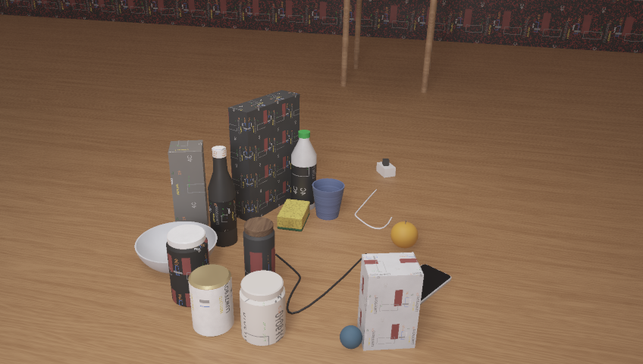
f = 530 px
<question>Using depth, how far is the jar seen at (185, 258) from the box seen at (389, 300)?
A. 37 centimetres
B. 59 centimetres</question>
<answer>A. 37 centimetres</answer>
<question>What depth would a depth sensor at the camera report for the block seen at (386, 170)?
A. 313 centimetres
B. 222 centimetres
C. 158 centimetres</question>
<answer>C. 158 centimetres</answer>
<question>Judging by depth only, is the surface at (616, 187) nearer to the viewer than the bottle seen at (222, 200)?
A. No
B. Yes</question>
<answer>A. No</answer>
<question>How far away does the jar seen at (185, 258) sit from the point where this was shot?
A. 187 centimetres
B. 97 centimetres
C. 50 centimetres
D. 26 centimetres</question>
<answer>B. 97 centimetres</answer>
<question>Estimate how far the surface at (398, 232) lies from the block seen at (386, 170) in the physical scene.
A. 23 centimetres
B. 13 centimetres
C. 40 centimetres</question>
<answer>C. 40 centimetres</answer>
